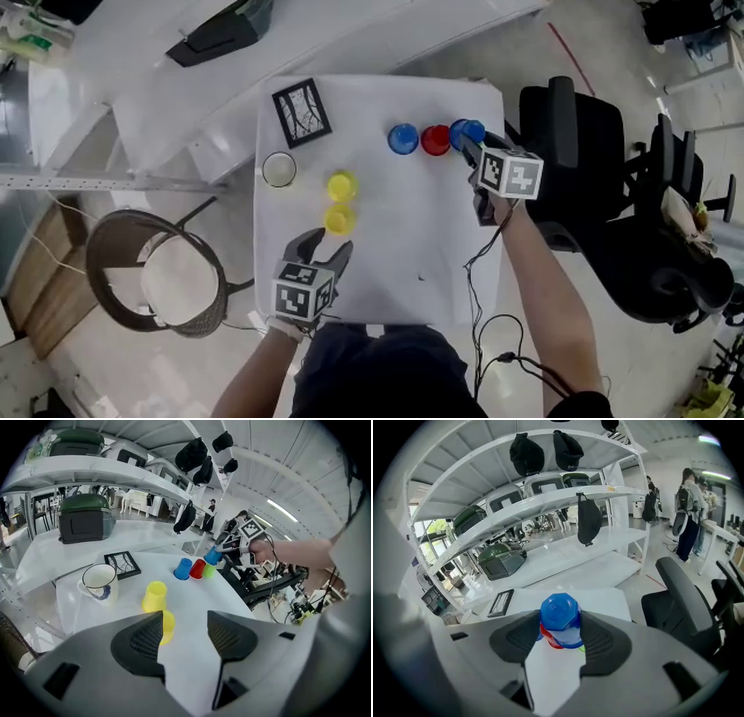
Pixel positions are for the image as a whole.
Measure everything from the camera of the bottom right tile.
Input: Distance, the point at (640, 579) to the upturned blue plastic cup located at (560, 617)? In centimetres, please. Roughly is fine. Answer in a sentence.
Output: As the crow flies, the point at (640, 579) to the upturned blue plastic cup located at (560, 617) is 132 cm.
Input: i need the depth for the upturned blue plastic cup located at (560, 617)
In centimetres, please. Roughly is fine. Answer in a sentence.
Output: The camera sees the upturned blue plastic cup located at (560, 617) at a depth of 10 cm.
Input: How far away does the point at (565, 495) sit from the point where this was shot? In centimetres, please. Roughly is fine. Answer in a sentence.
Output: Measured from the camera, the point at (565, 495) is 36 cm away.
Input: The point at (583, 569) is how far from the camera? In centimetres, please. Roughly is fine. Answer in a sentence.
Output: In camera coordinates, the point at (583, 569) has a depth of 115 cm.
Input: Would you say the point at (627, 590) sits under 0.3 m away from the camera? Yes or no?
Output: no
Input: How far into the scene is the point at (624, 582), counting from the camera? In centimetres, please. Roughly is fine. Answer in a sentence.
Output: The range from the camera to the point at (624, 582) is 94 cm.
